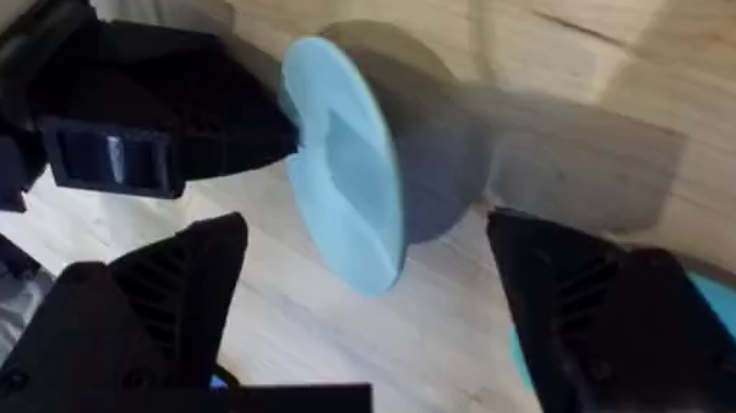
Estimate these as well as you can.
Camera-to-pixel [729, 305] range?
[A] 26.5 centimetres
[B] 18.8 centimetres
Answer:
B
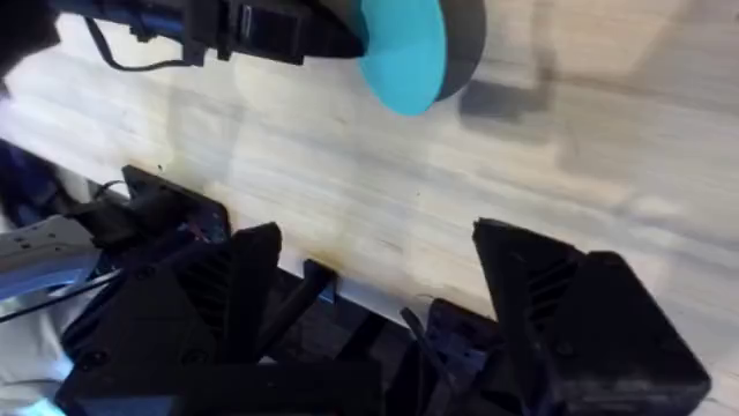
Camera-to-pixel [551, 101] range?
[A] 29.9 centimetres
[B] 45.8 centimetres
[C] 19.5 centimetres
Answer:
A
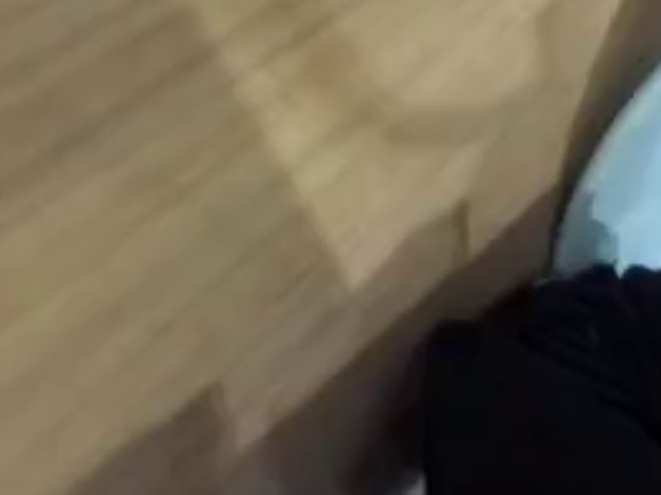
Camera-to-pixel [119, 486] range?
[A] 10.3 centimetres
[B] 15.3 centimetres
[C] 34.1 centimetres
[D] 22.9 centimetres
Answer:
A
